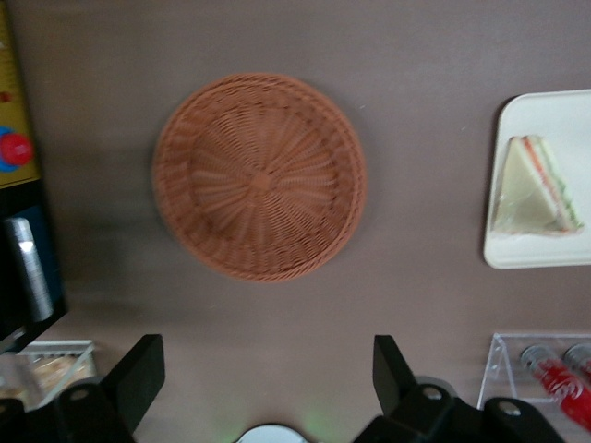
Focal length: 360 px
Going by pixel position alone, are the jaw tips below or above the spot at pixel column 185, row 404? above
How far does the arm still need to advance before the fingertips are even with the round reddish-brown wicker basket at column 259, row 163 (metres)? 0.380
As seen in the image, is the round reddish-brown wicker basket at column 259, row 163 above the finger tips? yes
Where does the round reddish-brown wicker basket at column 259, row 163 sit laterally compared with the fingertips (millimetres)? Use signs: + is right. -41
